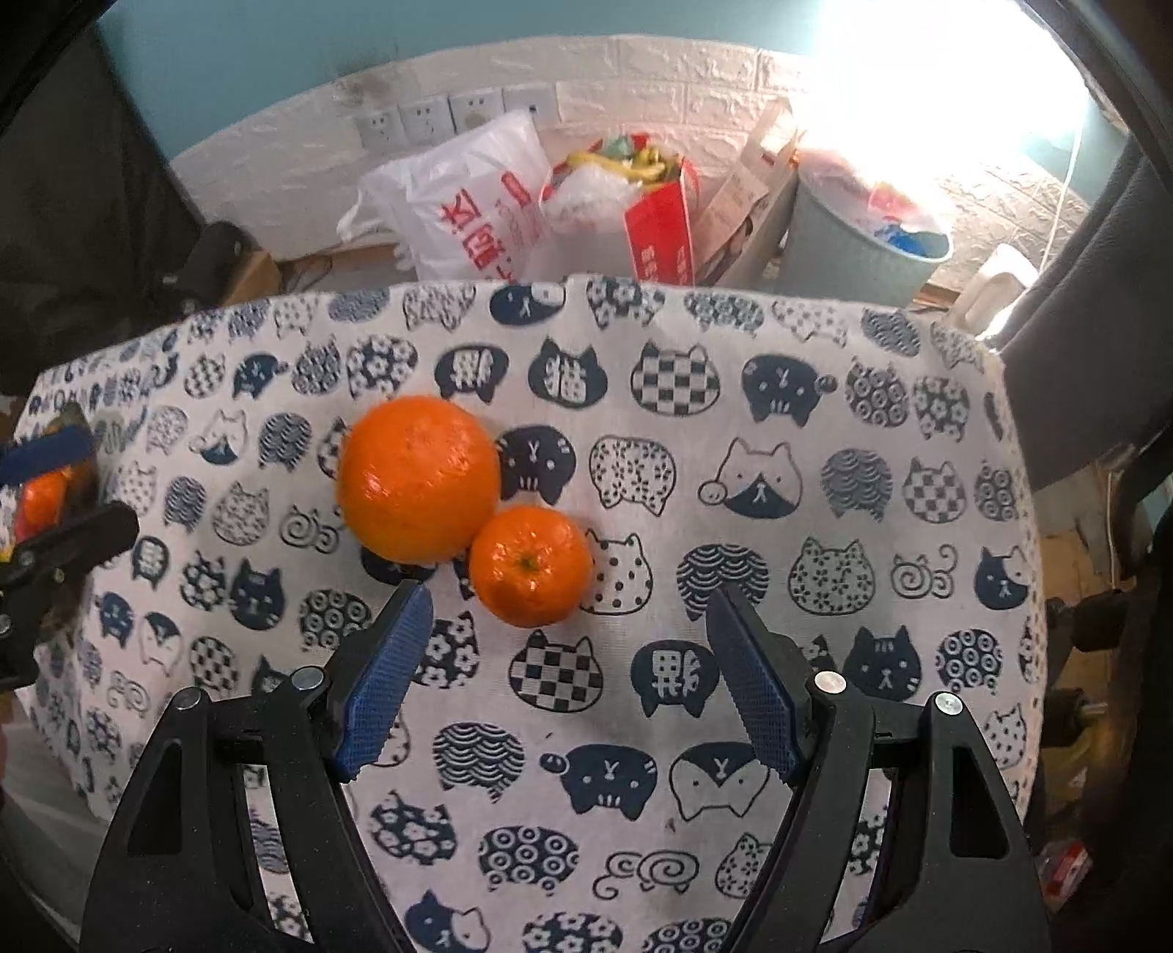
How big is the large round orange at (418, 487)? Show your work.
True span ≈ 6.5 cm
Endpoints: (418, 396), (418, 564)
Span in the image = 564 - 396 = 168 px
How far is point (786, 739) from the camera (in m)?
0.063
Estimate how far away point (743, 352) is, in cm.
19.4
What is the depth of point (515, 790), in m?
0.153
